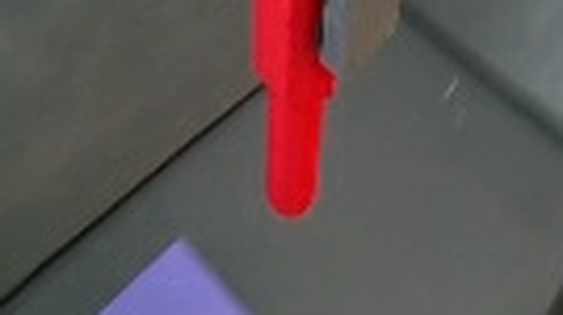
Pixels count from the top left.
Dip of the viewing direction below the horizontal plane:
46°
